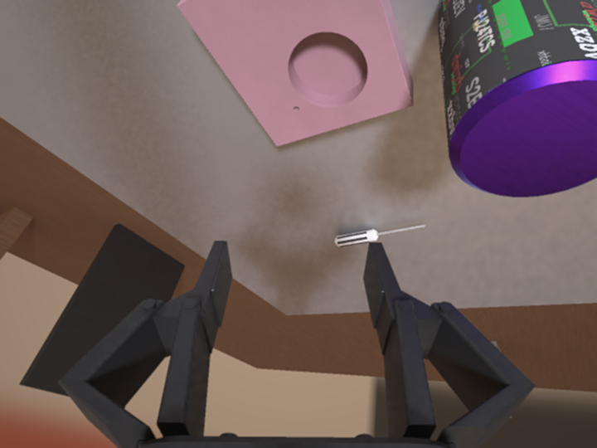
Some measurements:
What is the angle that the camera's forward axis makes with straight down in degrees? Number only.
56
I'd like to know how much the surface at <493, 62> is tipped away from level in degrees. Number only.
90
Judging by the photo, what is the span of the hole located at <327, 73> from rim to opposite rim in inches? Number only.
2.1
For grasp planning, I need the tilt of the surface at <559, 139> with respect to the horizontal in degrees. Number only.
0
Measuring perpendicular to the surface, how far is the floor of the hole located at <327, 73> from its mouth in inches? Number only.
0.6
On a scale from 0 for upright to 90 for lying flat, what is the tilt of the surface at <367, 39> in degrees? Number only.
90
